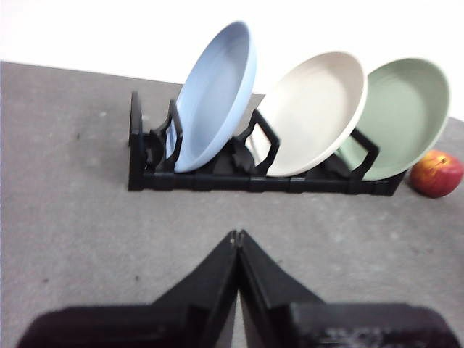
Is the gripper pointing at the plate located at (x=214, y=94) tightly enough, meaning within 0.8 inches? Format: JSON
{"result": false}
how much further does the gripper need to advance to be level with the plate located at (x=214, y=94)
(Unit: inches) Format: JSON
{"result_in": 13.4}
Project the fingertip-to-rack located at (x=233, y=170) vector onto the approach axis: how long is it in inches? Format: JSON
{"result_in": 12.9}
